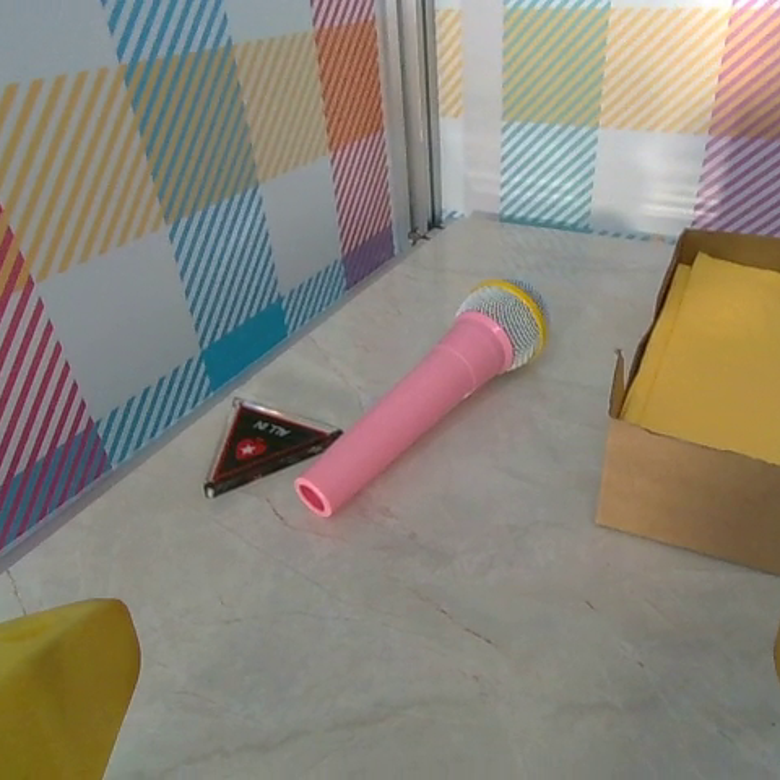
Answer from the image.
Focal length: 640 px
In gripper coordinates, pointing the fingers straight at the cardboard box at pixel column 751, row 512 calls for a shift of 10.9 cm right and 6.7 cm down.
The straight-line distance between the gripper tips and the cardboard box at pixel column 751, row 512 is 17.5 cm.
